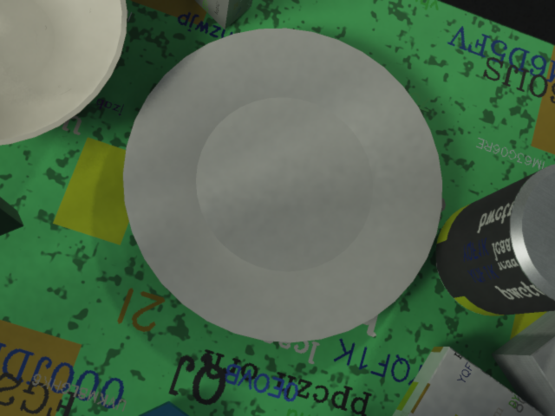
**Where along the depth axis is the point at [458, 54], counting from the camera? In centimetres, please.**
~46 centimetres.

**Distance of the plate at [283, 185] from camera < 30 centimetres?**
No.

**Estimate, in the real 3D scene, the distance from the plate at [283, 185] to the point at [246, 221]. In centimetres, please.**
~3 centimetres.

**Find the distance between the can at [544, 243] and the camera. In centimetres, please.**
~32 centimetres.

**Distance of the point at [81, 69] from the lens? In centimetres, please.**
~41 centimetres.

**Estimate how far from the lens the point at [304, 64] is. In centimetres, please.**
~43 centimetres.

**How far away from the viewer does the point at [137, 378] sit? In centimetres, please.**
~39 centimetres.

